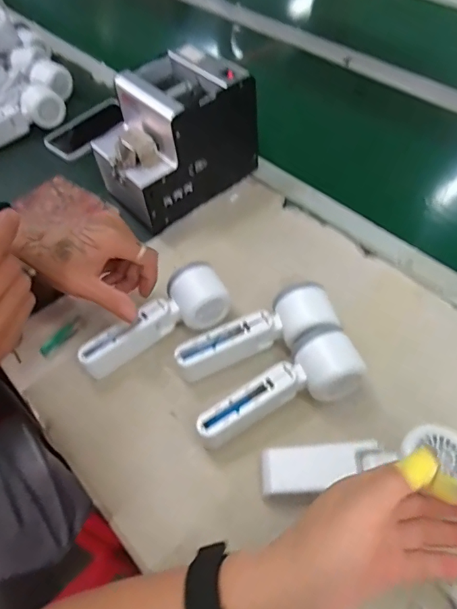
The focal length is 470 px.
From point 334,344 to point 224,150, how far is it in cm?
29.1

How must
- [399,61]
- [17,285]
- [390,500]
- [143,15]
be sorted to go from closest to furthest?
[390,500] → [17,285] → [399,61] → [143,15]

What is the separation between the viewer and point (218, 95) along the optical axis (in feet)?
1.719

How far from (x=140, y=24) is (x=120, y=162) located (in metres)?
1.728

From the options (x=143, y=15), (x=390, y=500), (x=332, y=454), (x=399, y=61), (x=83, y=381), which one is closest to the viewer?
(x=390, y=500)

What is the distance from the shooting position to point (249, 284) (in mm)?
562

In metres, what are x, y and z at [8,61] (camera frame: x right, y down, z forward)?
(-0.356, -0.394, 0.756)

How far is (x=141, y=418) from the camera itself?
0.450 m

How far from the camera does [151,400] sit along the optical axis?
46.1 cm

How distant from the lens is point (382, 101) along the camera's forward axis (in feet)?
4.786

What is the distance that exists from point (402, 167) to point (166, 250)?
1.296 meters

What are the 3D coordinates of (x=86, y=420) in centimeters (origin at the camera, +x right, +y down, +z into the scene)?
(-13.7, 11.2, 45.0)

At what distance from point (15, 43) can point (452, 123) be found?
1278 millimetres

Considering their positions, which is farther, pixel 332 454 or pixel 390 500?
pixel 332 454

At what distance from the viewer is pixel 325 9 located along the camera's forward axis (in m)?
1.453

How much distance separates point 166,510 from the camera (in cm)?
40.1

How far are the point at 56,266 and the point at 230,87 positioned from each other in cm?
28.2

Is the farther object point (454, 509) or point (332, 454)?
point (332, 454)

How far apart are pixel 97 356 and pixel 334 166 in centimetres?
138.1

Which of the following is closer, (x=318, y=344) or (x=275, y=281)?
(x=318, y=344)

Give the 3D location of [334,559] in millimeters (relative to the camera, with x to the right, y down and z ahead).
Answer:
(60, 145, 265)

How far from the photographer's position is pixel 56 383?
0.474m

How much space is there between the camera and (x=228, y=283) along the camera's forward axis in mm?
559
